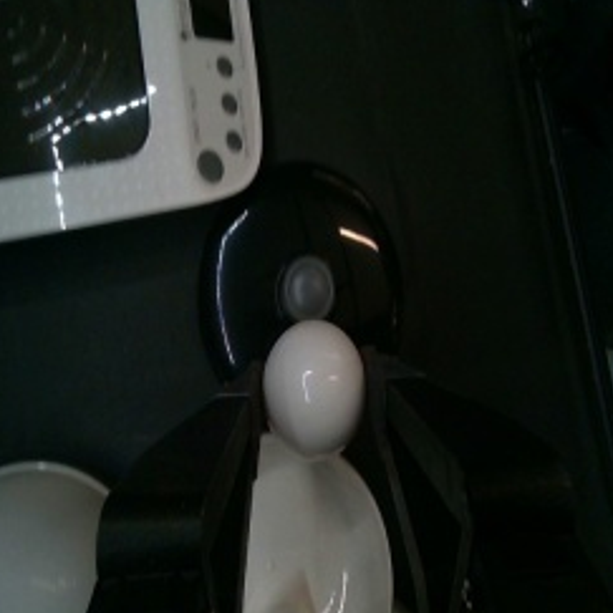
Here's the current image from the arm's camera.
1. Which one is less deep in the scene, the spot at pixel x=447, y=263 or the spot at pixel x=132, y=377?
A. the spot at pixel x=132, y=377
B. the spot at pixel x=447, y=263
A
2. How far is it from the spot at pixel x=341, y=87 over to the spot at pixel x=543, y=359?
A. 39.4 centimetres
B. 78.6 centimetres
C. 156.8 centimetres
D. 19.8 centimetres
D
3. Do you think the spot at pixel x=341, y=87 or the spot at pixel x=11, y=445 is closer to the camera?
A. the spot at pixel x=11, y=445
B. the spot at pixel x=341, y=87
A
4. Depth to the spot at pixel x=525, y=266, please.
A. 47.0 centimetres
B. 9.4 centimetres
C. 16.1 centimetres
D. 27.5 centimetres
D
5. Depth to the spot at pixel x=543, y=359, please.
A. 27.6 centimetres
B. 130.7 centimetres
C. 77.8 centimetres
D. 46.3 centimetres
A
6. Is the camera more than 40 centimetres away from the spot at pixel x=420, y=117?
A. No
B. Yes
A
